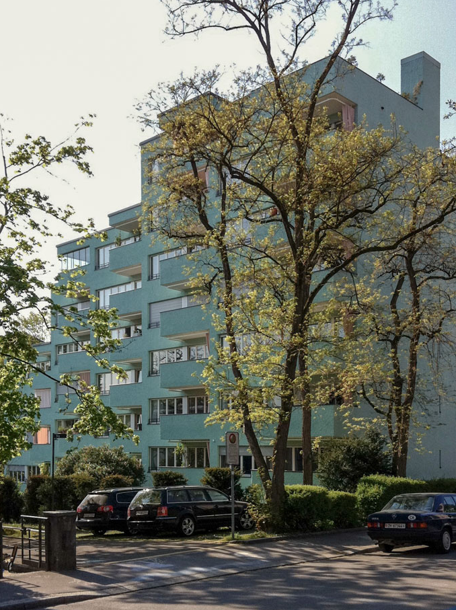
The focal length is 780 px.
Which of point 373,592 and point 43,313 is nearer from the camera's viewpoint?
point 373,592

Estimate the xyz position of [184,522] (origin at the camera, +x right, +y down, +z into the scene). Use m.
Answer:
(-1.26, 6.34, 22.87)

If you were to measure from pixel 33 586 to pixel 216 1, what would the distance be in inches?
666

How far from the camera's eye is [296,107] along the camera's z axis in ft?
72.2

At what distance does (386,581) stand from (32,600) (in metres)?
5.74

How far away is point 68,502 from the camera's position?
3174 centimetres

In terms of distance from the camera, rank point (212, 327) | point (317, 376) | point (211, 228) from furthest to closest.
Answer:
point (212, 327), point (317, 376), point (211, 228)

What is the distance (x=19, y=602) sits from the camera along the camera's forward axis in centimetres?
1140

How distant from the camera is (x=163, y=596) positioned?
40.6 ft

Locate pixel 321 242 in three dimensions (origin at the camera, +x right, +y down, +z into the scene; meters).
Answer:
(2.76, -1.84, 22.78)

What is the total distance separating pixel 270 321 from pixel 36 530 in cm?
1017

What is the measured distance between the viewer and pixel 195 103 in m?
23.0

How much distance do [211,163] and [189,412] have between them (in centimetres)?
2075

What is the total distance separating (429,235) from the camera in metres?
23.4

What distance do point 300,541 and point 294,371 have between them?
4.55 meters

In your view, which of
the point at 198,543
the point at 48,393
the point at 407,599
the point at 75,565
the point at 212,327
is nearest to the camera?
the point at 407,599

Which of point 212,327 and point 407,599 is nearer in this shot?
point 407,599

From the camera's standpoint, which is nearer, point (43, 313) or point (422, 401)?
point (43, 313)

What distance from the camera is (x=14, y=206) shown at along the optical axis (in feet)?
69.8

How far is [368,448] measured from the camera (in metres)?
28.9

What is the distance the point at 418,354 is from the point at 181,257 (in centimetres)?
1561

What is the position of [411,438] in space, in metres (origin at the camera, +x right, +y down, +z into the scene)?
(7.79, 5.66, 32.90)

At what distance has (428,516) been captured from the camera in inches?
679
